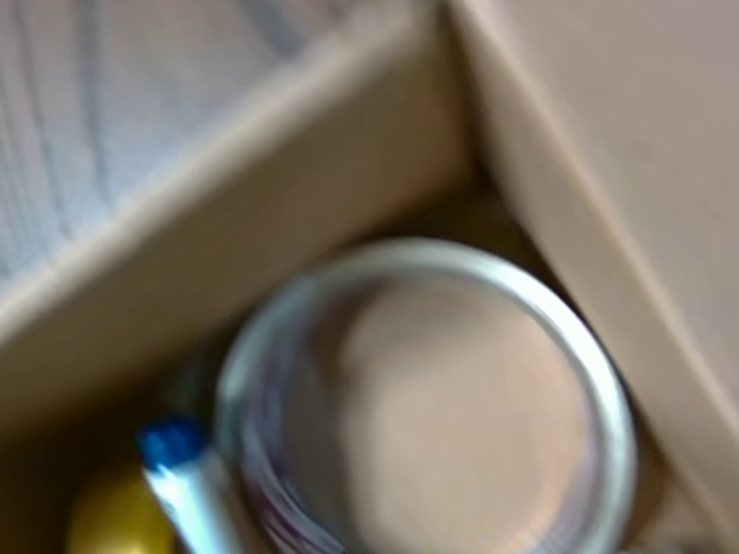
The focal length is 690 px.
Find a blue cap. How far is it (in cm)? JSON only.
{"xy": [171, 437], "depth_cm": 14.3}
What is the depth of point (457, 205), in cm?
16.2
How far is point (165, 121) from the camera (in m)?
0.184
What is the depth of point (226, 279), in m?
0.126
